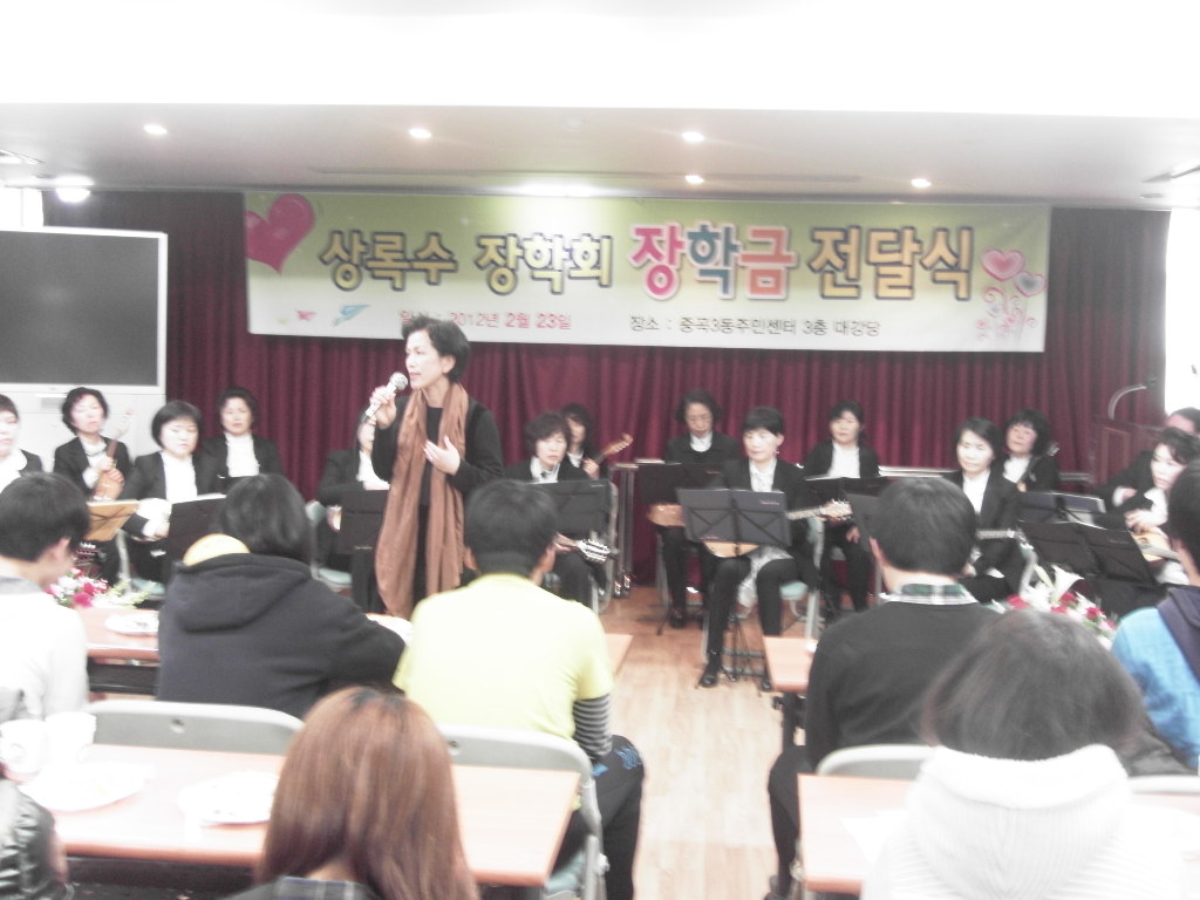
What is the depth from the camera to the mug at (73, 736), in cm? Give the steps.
Edge pixels: (46, 729), (96, 729)
Physical span across the view: about 9.9 cm
Span in pixels = 96 - 46 = 50 px
Focal length: about 1210 px
Depth = focal length * physical span / span in pixels = 1210 * 9.9 / 50 = 239.6 cm
